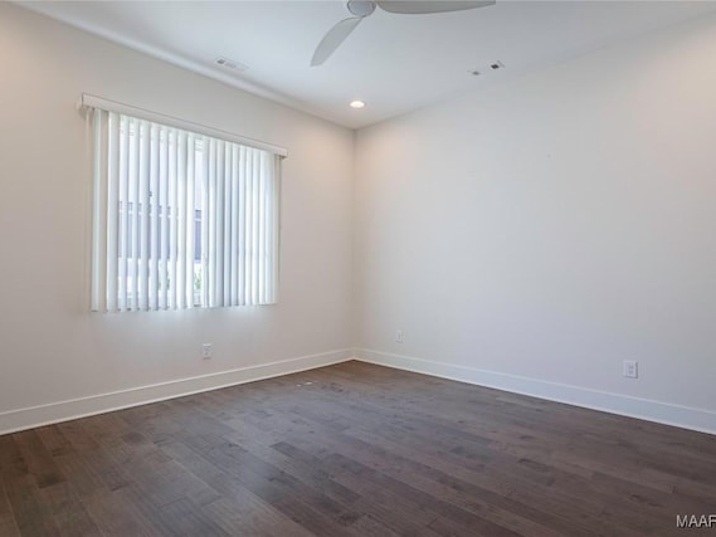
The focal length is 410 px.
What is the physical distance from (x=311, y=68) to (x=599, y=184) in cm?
255

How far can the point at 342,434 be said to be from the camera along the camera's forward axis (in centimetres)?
266

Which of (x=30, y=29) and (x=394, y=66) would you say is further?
(x=394, y=66)

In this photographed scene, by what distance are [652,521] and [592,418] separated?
1350 mm

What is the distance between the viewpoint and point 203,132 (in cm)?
356

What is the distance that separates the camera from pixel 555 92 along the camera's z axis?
3.48 metres

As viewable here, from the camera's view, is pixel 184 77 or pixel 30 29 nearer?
pixel 30 29

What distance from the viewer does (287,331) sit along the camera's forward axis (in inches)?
170

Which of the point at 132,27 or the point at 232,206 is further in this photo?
the point at 232,206

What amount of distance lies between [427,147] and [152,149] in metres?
2.64

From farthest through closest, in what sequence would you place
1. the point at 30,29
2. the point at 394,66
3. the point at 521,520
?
1. the point at 394,66
2. the point at 30,29
3. the point at 521,520

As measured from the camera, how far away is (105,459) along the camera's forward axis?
2.26m

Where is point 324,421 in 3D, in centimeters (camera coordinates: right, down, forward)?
(-24, 108, 288)

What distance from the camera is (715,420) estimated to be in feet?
8.97

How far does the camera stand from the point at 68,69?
2.90m

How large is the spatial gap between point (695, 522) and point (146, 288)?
351 cm

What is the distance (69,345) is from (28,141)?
1.42 m

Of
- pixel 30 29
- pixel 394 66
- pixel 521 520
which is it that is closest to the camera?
pixel 521 520

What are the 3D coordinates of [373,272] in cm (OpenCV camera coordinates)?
(18, 4, 486)

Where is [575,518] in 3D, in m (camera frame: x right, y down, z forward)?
(0.93, 1.07, 1.76)

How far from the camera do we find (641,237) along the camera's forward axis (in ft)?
9.98

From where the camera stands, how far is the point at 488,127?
389 centimetres

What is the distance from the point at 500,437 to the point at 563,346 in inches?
46.5
